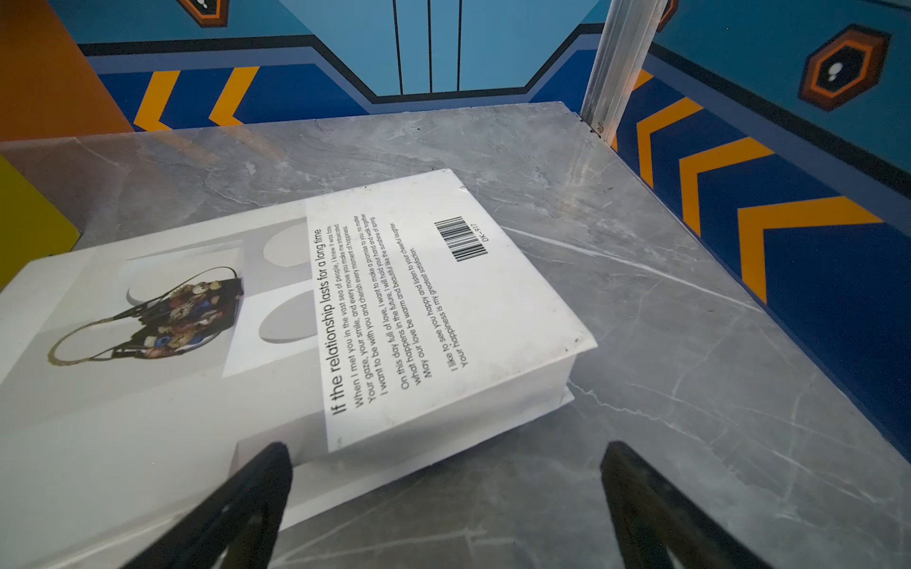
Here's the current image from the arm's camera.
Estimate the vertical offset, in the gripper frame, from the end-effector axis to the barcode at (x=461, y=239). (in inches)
0.8 in up.
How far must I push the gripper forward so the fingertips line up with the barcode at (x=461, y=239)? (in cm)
Roughly 11.3 cm.
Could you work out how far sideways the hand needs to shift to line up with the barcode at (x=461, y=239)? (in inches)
0.5 in to the right.
